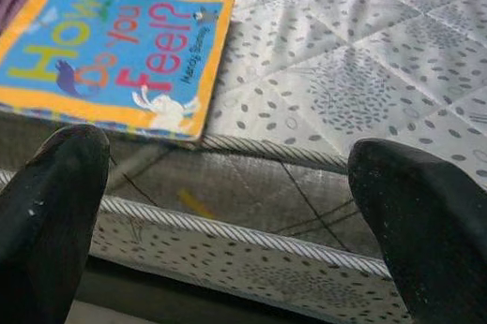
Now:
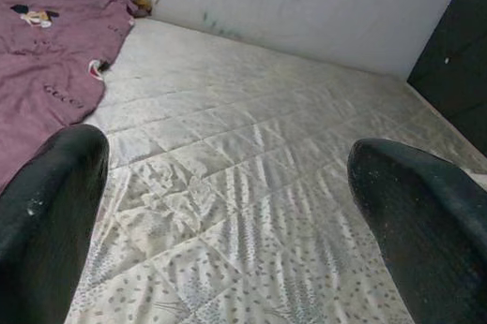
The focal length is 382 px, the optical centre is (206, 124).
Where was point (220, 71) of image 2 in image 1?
out of view
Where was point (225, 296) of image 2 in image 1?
[464, 2]
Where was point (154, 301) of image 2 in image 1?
[370, 3]
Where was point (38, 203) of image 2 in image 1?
on the gripper
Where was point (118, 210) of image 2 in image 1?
out of view
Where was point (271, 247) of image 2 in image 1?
out of view
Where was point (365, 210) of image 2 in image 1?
on the gripper
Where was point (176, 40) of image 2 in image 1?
out of view
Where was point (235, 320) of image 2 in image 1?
[485, 20]
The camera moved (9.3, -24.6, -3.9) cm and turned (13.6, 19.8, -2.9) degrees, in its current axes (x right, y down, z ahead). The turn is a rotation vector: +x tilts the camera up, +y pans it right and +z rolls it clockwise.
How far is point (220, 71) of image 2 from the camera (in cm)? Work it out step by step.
Match in image 1: out of view, so can't triangulate
Depth ≈ 116.0 cm
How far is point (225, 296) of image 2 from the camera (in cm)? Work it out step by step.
Match in image 1: (464, 2)
Lens distortion: small
Without the rotation = (464, 2) rotated by (-13.6, -19.8, 2.9) degrees = (299, 115)
Shift in y = 115 − 296 = -181 px
Pixels from centre = 115 − 124 = -9 px
Depth = (focal length × move down − pixels from centre × move ahead) / shift = (382 × (-24.6) − (-9) × (-3.9)) / (-181) = (-9397.2 − 35.1) / (-181) = -9432.3 / (-181) = 52.1 cm
